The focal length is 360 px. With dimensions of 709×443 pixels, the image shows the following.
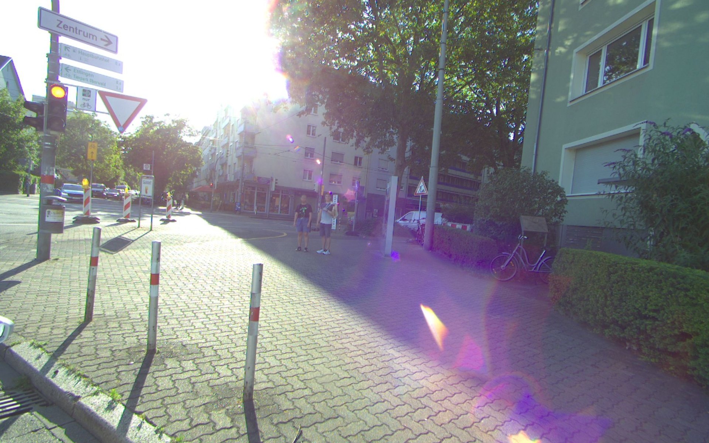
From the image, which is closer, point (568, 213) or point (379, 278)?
point (379, 278)

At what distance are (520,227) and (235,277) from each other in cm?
742

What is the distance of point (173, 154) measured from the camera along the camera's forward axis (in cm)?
4060

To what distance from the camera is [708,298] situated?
3.34 metres

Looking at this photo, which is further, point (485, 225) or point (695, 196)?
point (485, 225)

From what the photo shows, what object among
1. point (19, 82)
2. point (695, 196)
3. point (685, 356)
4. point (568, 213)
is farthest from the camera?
point (19, 82)

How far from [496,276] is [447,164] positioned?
1519 centimetres

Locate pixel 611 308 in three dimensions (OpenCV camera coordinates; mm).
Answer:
(3200, 934, 4559)

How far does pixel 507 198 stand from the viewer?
10.1 m

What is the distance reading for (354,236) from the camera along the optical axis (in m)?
19.8

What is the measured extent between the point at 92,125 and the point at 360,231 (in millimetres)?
72592

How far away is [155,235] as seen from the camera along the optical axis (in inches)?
460

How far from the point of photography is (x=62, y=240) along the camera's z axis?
8.90 meters

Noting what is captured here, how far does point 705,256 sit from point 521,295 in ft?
10.4

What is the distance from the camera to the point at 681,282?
364cm

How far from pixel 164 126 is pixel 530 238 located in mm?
44268

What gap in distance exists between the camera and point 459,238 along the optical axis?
10.1 m

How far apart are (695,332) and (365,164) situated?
4779 cm

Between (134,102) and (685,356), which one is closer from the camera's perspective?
(685,356)

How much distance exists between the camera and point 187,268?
7.05 m

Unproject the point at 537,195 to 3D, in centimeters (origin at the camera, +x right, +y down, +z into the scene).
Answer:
(455, -87, 913)

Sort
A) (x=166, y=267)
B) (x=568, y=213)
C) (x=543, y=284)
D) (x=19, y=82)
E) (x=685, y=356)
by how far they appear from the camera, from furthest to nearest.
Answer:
(x=19, y=82) > (x=568, y=213) > (x=543, y=284) > (x=166, y=267) > (x=685, y=356)

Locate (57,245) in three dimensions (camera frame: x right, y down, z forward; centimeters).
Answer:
(-690, 31, 843)
